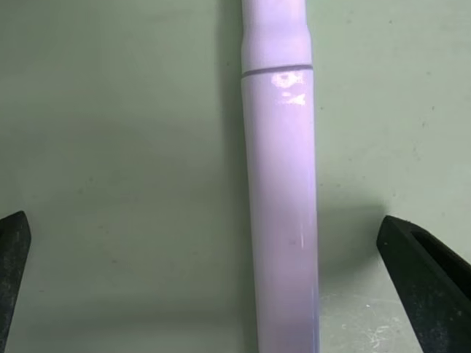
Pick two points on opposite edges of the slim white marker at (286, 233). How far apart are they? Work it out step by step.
True size ~ 1.7 cm
Opposite edges: (251, 235), (317, 233)
Size in pixels = sqrt((317 - 251)**2 + (235 - 233)**2) = 66 px
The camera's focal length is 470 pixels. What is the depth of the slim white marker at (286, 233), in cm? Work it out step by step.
Depth = focal length * true size / size in pixels = 470 * 1.7 / 66 = 12.1 cm
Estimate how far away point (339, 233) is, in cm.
13.2
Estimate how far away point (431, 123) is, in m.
0.13
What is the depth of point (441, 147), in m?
0.13
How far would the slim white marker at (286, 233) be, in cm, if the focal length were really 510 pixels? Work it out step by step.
Depth = focal length * true size / size in pixels = 510 * 1.7 / 66 = 13.1 cm
